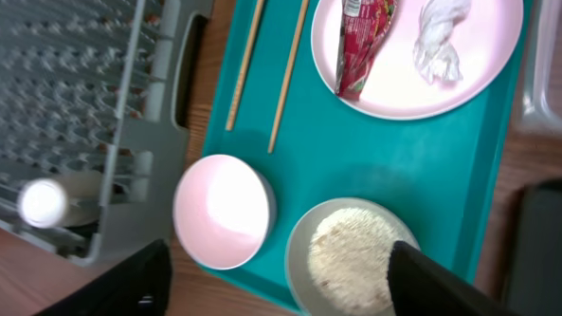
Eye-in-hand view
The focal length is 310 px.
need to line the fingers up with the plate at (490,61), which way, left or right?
right
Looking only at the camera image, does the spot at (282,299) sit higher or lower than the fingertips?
lower
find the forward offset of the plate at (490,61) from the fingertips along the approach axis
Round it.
20cm
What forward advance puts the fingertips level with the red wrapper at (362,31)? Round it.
26cm
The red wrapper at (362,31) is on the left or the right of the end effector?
right
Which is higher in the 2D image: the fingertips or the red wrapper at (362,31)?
the red wrapper at (362,31)
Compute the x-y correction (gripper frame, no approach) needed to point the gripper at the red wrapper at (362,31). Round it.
right: 8cm / up: 5cm
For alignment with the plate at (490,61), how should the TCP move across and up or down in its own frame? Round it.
right: 18cm / up: 3cm
